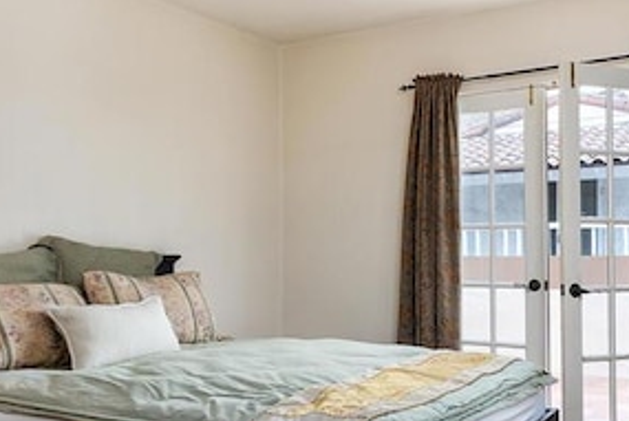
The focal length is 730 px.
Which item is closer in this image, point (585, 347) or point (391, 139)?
point (585, 347)

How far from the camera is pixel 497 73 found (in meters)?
4.28

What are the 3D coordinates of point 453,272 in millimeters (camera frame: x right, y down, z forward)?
(802, 366, 4205)

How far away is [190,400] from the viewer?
2.08 metres

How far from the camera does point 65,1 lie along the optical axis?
12.0ft

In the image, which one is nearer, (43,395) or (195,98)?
(43,395)

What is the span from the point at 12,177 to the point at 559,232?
8.97ft

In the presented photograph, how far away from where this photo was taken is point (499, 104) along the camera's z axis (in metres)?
4.22

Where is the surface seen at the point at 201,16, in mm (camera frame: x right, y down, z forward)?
(-673, -1140, 4497)

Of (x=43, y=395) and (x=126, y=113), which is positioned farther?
(x=126, y=113)

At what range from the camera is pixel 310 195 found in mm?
4963

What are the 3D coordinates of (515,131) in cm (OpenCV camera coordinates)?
(112, -43, 417)

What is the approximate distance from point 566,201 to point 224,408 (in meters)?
2.51

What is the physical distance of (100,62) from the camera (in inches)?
151

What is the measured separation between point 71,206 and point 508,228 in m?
2.35

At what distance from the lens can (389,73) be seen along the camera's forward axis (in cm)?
467

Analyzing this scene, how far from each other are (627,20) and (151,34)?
8.34 ft

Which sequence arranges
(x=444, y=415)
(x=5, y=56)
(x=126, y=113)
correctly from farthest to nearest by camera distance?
1. (x=126, y=113)
2. (x=5, y=56)
3. (x=444, y=415)

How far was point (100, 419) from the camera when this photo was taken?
209 cm

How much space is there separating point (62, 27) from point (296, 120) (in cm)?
182

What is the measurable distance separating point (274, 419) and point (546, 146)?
275 centimetres

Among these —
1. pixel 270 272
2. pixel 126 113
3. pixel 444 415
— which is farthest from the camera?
pixel 270 272

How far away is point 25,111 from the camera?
3417 mm
